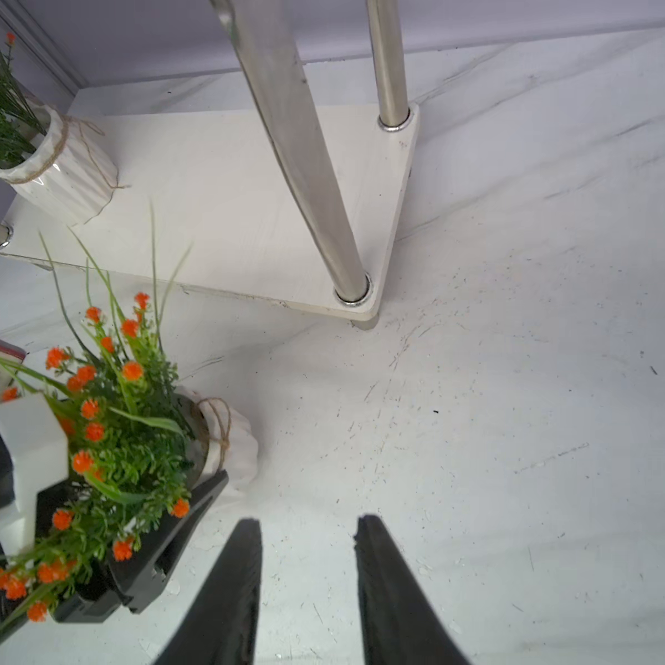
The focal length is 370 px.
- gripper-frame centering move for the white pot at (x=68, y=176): 10.0in left and 1.7in up
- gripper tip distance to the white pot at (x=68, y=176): 17.2in
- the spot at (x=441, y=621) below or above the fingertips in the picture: below
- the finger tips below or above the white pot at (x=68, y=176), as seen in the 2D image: below
